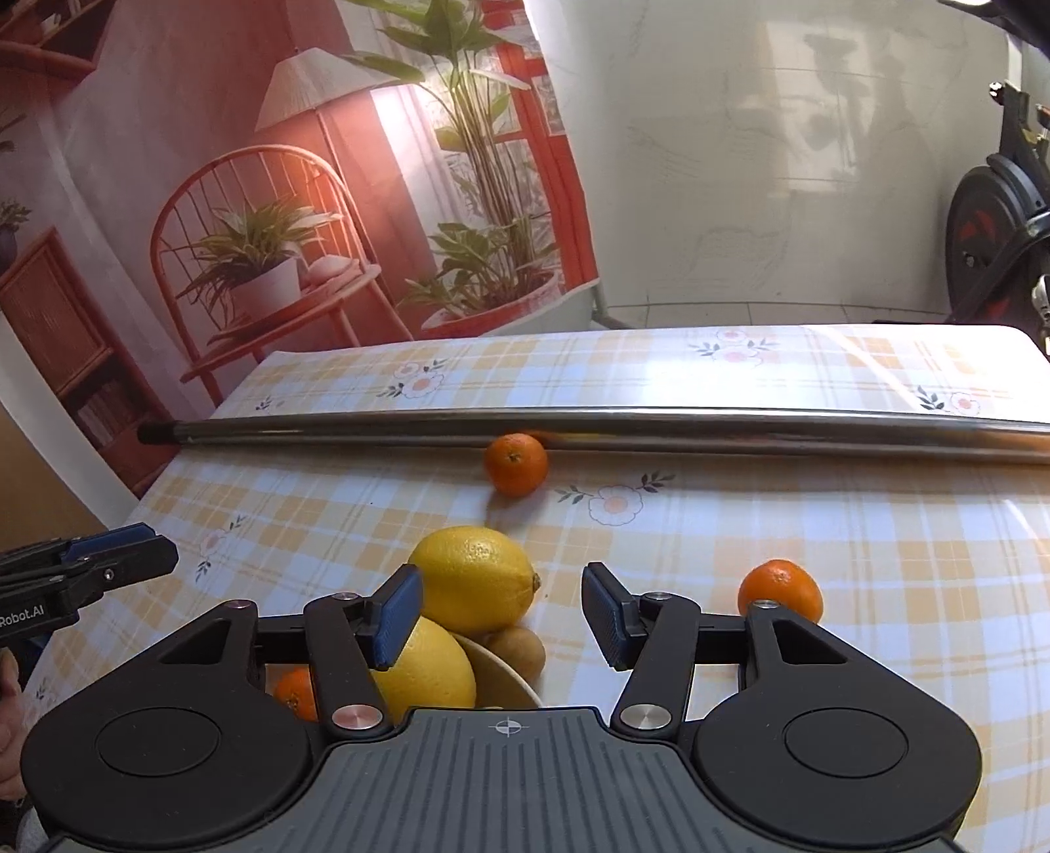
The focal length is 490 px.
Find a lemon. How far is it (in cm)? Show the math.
Position in the image: (479, 579)
Edge pixels: (461, 526), (490, 631)
Apparent size = √((490 - 461)² + (631 - 526)²) = 109 px
Actual size ≈ 5.1 cm
Depth = focal length × actual size / apparent size = 490 × 5.1 / 109 = 22.9 cm
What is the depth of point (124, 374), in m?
0.764
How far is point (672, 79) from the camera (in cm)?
87.7
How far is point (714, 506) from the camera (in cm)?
25.5
